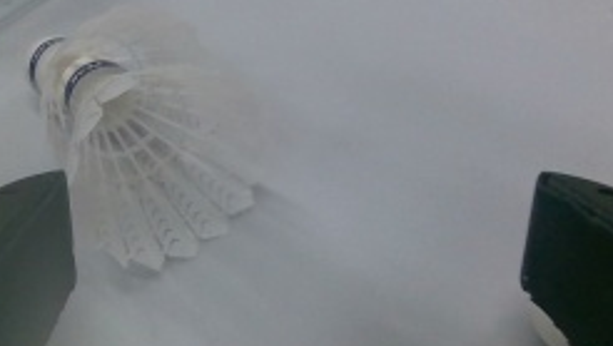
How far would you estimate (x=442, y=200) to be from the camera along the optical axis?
0.576ft

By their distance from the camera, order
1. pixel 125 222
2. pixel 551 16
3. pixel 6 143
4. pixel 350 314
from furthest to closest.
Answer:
pixel 551 16 > pixel 6 143 > pixel 125 222 > pixel 350 314

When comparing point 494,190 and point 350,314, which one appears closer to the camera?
point 350,314

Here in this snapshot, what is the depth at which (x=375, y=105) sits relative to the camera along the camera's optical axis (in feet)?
0.657

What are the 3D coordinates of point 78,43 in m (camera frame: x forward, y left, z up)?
(0.185, 0.082, 0.047)

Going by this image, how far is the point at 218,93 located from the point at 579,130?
127 millimetres

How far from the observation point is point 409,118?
0.196 meters

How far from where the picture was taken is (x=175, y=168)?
0.619ft

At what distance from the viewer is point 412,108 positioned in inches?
7.83

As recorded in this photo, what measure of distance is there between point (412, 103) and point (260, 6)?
8.6cm

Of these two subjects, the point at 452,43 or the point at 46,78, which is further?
the point at 452,43

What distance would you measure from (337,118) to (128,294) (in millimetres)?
95

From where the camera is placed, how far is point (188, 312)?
0.516 feet

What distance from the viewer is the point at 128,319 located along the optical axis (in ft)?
0.514

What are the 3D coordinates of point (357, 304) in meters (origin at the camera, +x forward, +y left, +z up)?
(0.157, -0.014, -0.037)

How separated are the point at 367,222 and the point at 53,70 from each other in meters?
0.122

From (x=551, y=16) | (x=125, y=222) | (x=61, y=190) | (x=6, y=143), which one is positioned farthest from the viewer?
(x=551, y=16)

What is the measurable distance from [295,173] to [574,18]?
0.129 metres

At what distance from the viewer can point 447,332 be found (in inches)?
5.96

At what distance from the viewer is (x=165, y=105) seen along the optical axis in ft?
0.673

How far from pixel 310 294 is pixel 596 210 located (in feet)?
0.294

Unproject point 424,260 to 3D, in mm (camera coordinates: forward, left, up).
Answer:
(164, -34, -26)

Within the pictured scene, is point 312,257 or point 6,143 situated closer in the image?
point 312,257
